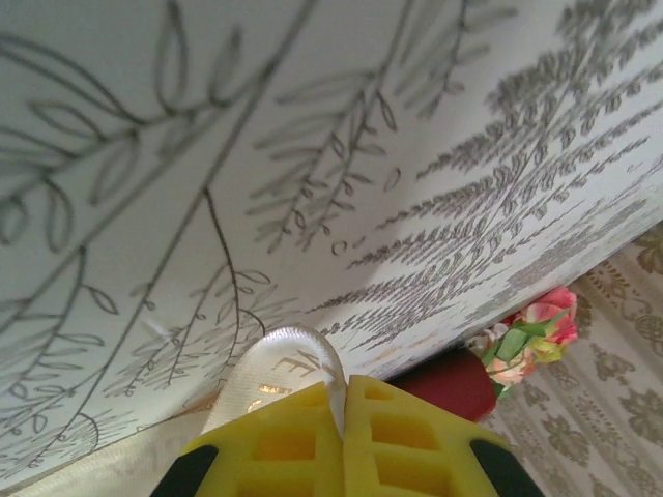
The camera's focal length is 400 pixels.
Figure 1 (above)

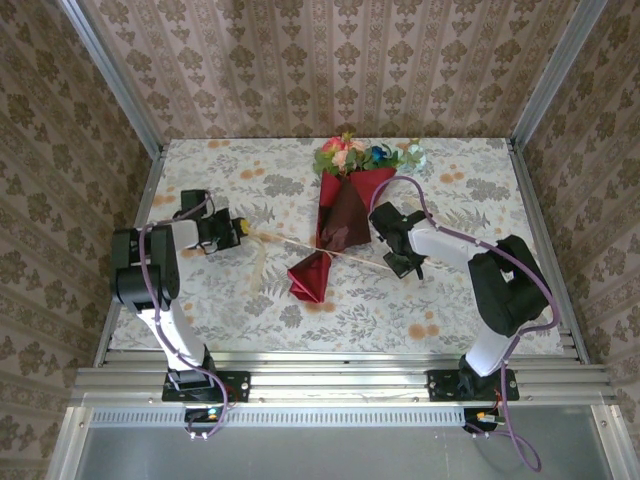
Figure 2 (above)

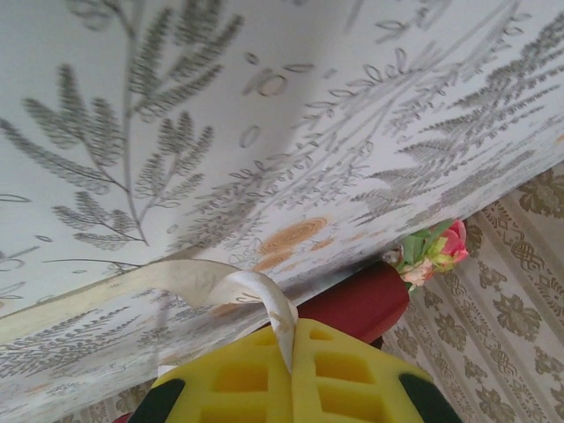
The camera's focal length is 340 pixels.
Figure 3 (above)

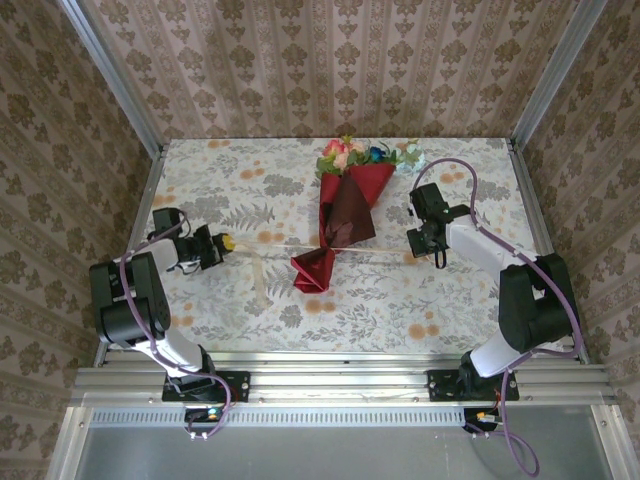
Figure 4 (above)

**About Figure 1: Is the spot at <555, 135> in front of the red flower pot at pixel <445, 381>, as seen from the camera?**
Yes.

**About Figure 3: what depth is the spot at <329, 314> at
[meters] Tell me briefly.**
The spot at <329, 314> sits about 0.36 metres away.

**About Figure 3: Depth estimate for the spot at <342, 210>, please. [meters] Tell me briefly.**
It's 0.18 metres away.

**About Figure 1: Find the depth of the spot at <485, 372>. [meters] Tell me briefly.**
Maybe 0.38 metres.

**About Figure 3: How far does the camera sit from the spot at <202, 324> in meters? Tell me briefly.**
Depth: 0.33 metres.

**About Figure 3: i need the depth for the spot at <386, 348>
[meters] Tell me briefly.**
Roughly 0.81 metres from the viewpoint.

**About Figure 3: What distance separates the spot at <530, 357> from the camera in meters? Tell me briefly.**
Around 0.50 metres.

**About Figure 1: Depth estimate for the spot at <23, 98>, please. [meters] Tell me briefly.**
The depth is 0.03 metres.

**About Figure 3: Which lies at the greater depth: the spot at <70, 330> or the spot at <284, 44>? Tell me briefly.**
The spot at <70, 330> is farther.

